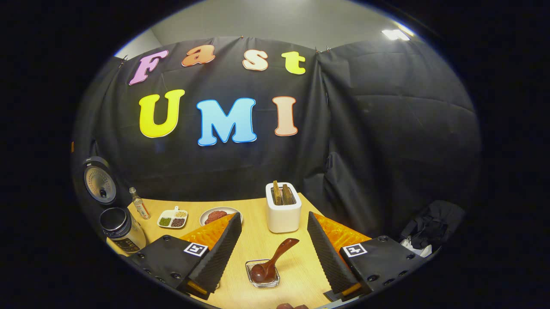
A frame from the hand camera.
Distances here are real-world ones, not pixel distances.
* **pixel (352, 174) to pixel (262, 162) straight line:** 59cm.
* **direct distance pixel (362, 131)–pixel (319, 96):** 44cm.
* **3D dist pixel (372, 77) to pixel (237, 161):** 106cm.
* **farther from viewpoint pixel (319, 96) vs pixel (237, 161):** Pixel (319, 96).
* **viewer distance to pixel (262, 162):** 84cm.
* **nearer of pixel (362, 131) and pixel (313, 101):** Pixel (362, 131).
